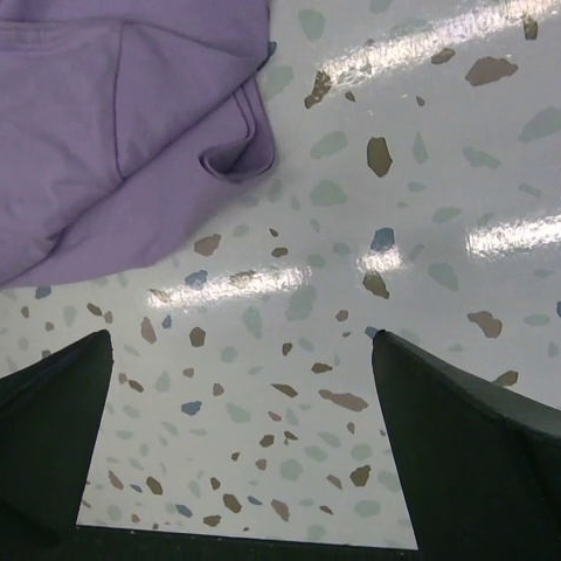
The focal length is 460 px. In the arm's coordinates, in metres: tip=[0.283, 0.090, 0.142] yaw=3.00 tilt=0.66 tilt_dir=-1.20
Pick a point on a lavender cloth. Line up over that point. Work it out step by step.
Lavender cloth: at (53, 140)
Spot straight below the gripper: (324, 252)
Offset right in the picture ≈ -0.157 m
Offset up in the picture ≈ 0.062 m
Picture right, in the arm's axes = (cos(yaw), sin(yaw)) = (cos(3.00), sin(3.00)) = (-0.990, 0.141)
Picture up, in the arm's axes = (-sin(yaw), cos(yaw)) = (-0.141, -0.990)
Move = offset right × picture right + offset up × picture up = -0.157 × (-0.990, 0.141) + 0.062 × (-0.141, -0.990) = (0.147, -0.084) m
New position = tip + move = (0.283, 0.090) + (0.147, -0.084) = (0.430, 0.006) m
Distance to move = √(0.147² + (-0.084)²) = 0.169 m
Already lined up (within 0.02 m)? 0.169 ≥ 0.02, so no
